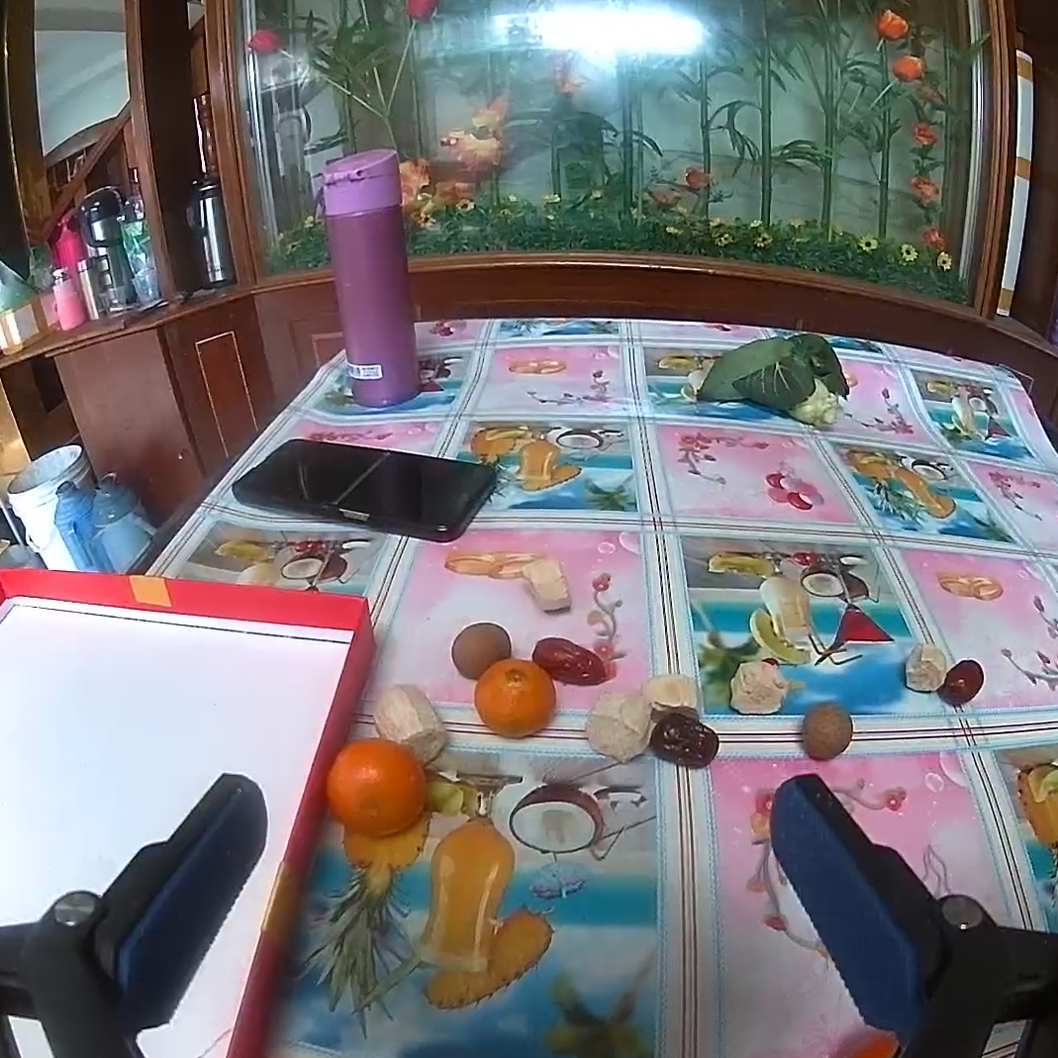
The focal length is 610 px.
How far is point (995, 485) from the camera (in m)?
0.391
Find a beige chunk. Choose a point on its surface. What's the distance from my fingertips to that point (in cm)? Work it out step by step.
Where the fingertips would meet: at (515, 761), depth ≈ 13.1 cm
Beige chunk: at (402, 714), depth ≈ 22.5 cm
Ahead = object depth - fingertip depth = 22.5 - 13.1 = 9.4 cm
Right of the fingertips ≈ -4.3 cm
Down from the fingertips ≈ 0.7 cm
Straight-line distance = sqrt(ahead^2 + right^2 + down^2) = sqrt(9.4^2 + (-4.3)^2 + 0.7^2) = 10.4 cm
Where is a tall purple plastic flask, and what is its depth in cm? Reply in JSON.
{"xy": [363, 213], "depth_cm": 39.2}
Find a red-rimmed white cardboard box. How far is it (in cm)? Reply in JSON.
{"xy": [71, 714], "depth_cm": 23.4}
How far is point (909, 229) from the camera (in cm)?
101.4
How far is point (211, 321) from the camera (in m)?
1.214
